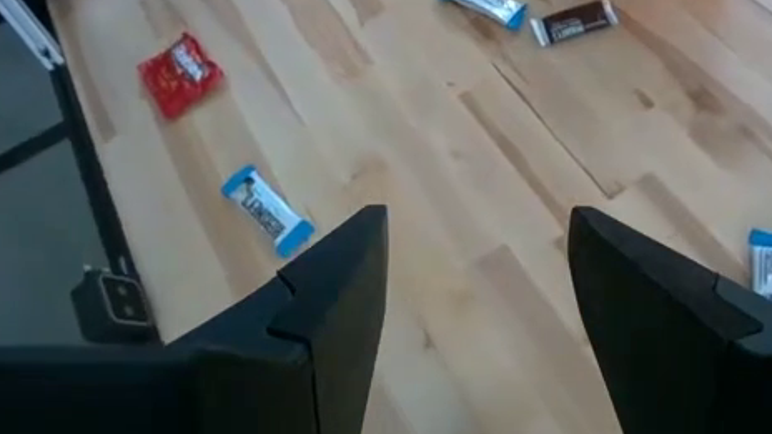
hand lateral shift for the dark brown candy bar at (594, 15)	13 cm right
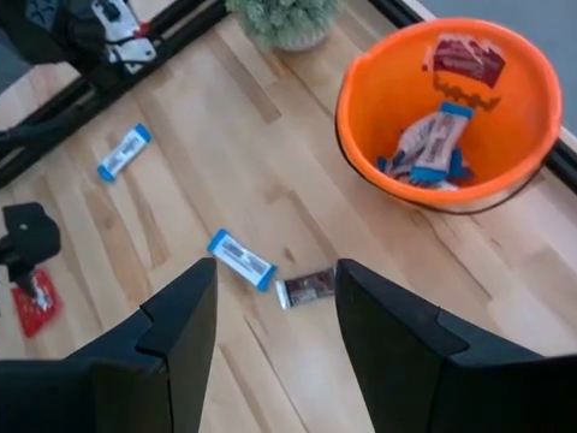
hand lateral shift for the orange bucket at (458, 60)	19 cm right
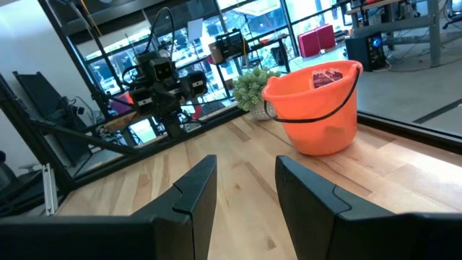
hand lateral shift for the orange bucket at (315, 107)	11 cm right
